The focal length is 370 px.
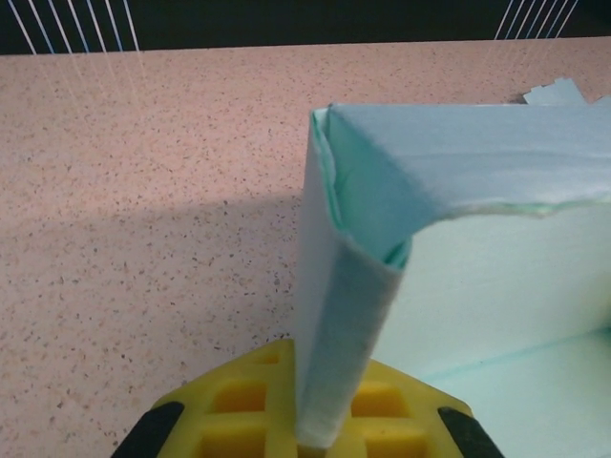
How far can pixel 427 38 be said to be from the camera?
0.524 meters

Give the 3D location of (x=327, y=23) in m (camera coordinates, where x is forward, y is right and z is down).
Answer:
(0.475, 0.029, -0.264)

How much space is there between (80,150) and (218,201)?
0.139 metres

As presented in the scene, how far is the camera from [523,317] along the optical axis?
19.8 centimetres

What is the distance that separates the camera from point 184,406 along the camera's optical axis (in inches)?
2.46

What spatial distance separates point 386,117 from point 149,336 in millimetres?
208

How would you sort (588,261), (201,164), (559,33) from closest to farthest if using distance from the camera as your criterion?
(588,261)
(201,164)
(559,33)

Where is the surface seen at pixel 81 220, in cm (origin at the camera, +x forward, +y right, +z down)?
(27.6, -16.7, -0.6)

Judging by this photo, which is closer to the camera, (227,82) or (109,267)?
(109,267)

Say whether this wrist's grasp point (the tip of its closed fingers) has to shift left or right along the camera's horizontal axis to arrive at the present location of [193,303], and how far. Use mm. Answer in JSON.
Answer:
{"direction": "left", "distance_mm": 74}

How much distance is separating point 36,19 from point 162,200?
28.9 centimetres

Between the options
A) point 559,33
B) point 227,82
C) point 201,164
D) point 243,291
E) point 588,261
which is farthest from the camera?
point 559,33

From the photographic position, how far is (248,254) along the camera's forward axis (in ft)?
0.882

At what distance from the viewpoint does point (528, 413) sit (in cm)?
20.4

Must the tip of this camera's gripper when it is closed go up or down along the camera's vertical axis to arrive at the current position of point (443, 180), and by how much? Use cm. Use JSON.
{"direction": "up", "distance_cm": 4.1}

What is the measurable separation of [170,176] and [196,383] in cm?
27.0

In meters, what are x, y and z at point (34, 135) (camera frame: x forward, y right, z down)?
(0.333, -0.245, -0.085)

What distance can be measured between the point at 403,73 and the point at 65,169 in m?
0.383

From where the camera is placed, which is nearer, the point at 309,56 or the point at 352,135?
the point at 352,135

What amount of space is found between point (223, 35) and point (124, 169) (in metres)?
0.242

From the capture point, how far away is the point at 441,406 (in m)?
0.063

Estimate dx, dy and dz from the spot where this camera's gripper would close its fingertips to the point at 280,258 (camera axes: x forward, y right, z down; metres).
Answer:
(0.176, -0.019, -0.013)

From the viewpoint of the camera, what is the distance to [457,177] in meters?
0.051

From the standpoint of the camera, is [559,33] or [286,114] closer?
[286,114]

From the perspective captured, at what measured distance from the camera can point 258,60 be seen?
1.485ft

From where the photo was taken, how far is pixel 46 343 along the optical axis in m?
0.217

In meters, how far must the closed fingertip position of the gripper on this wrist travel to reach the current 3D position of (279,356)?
0.013
